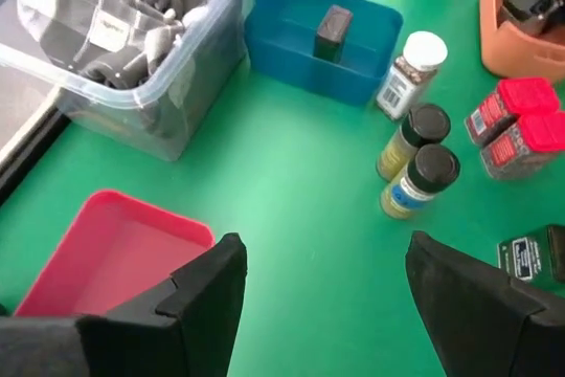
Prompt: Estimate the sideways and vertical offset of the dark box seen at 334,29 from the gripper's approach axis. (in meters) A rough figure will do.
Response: The gripper should go 0.04 m right and 0.10 m up.

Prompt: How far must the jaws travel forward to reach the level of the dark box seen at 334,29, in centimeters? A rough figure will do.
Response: Close to 34 cm.

